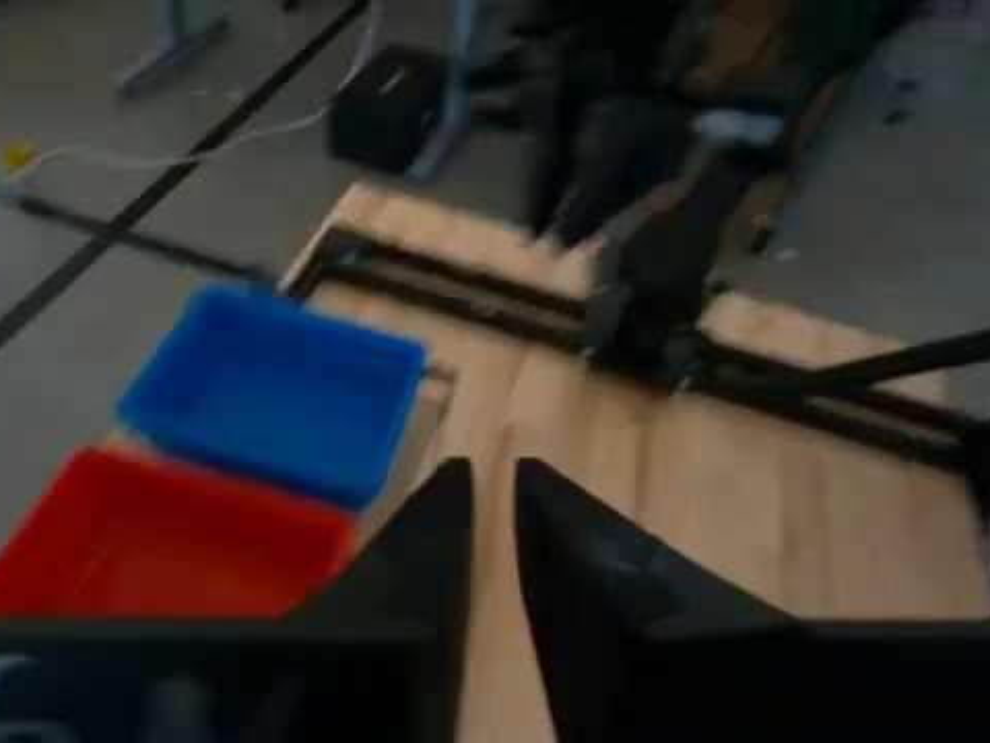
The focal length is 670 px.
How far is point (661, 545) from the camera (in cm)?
7.5
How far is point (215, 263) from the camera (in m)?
1.992
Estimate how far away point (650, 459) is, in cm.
65.8
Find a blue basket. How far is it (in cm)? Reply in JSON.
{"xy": [275, 389], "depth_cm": 45.6}
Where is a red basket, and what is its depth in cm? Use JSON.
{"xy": [151, 537], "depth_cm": 36.5}
